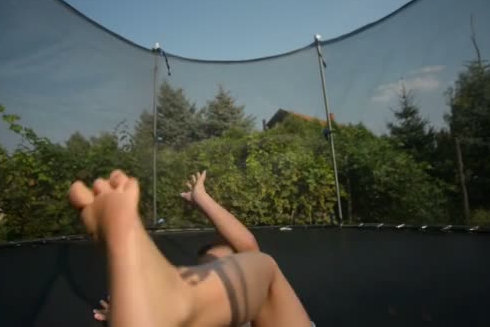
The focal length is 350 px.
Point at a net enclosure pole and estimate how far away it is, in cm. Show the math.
Position in the image: (330, 126)
Edges: (316, 34), (342, 220)
Apparent size = √((342 - 316)² + (220 - 34)²) = 188 px
Actual size ≈ 178.0 cm
Depth = focal length · actual size / apparent size = 350 · 178.0 / 188 = 331.4 cm
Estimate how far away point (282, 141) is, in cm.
366.5
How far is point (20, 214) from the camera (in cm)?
252.7
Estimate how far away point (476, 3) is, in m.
2.432
